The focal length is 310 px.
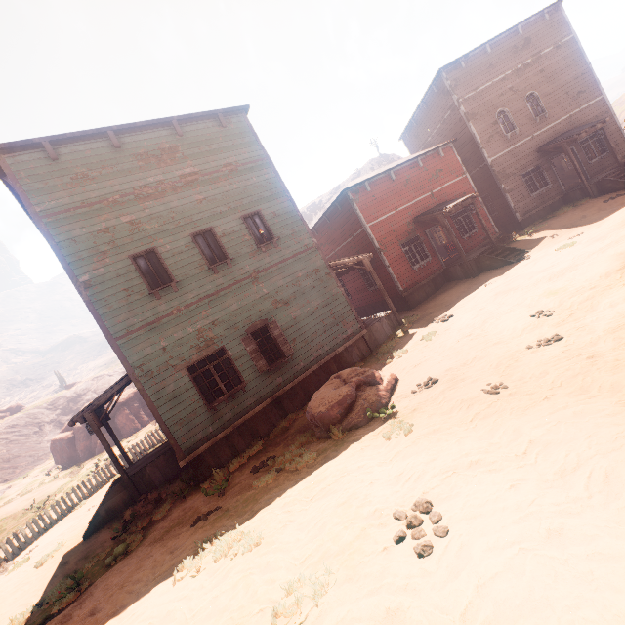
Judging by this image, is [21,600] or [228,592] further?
[21,600]

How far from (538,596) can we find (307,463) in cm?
494

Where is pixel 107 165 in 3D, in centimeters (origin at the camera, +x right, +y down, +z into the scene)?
(-647, -464, 988)

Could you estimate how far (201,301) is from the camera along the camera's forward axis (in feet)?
33.9

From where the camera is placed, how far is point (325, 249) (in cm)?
2100

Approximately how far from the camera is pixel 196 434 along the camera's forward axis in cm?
948

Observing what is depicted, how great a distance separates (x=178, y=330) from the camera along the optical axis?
32.2ft

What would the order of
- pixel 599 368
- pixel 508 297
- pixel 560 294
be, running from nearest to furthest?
pixel 599 368 < pixel 560 294 < pixel 508 297

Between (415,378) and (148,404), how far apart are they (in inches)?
301

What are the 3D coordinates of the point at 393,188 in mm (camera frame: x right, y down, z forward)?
(4363, -6689, 16922)

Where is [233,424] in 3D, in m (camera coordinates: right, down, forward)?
(-2.49, 3.54, 9.91)

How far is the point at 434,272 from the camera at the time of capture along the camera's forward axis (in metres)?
17.1

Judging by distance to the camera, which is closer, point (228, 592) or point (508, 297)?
point (228, 592)

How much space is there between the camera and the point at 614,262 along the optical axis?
8.54m

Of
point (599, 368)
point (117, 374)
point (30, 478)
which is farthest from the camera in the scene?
point (117, 374)

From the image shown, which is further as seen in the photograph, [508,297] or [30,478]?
[30,478]

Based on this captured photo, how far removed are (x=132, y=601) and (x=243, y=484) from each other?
3.37m

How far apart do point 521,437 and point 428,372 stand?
186 inches

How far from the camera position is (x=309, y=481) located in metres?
5.71

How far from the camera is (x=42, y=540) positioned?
13.2 m

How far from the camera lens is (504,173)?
19094 millimetres

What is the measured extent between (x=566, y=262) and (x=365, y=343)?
743 cm

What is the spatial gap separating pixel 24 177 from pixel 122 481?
10052mm
